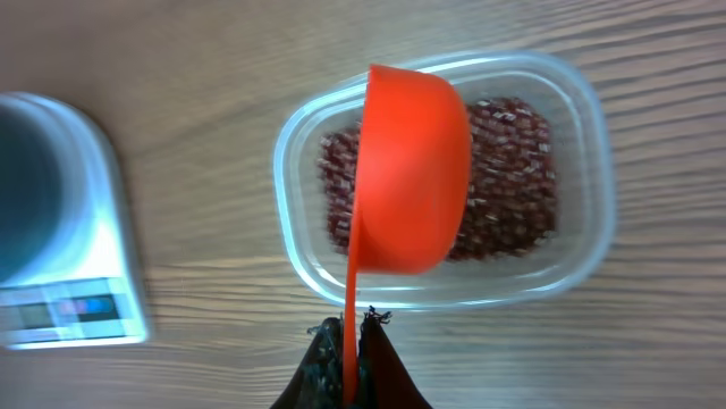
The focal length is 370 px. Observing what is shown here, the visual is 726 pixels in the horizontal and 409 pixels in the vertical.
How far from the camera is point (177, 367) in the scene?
32.1cm

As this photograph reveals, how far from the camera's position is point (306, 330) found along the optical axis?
0.931 feet

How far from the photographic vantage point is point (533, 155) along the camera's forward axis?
0.20m

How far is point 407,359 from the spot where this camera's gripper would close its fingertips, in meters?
0.19

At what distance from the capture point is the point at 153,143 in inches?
12.09

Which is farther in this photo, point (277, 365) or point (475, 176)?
point (277, 365)

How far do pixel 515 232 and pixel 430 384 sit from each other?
0.433ft

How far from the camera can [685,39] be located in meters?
0.20

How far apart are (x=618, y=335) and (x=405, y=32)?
236mm

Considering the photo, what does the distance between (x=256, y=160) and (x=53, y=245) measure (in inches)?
6.65

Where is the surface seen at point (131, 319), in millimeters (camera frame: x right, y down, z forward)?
(-194, 99, 309)

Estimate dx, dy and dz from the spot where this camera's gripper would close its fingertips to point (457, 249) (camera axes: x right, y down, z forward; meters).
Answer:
(0.057, -0.008, 0.119)

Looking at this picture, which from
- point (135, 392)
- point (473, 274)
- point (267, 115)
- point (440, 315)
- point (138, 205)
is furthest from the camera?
point (135, 392)

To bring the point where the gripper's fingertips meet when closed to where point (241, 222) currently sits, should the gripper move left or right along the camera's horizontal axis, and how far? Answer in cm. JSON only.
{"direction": "left", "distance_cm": 9.4}

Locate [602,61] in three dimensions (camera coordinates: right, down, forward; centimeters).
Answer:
(14.4, -8.3, 21.6)

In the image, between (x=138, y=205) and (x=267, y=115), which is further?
(x=138, y=205)

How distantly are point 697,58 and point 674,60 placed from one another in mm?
10

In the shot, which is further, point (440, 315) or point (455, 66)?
point (440, 315)

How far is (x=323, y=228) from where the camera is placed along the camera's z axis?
0.728 feet

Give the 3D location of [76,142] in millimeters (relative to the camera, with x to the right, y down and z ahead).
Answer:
(-225, -47, 289)

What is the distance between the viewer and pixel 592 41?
0.710ft

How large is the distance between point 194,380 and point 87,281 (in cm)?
12.4

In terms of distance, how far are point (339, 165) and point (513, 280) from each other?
116mm

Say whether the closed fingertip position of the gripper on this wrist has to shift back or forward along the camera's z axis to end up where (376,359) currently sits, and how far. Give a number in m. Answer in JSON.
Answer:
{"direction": "back", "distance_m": 0.025}

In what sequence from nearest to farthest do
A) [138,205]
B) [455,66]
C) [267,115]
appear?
[455,66] < [267,115] < [138,205]

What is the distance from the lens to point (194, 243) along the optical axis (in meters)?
0.30

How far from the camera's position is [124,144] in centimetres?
31.5
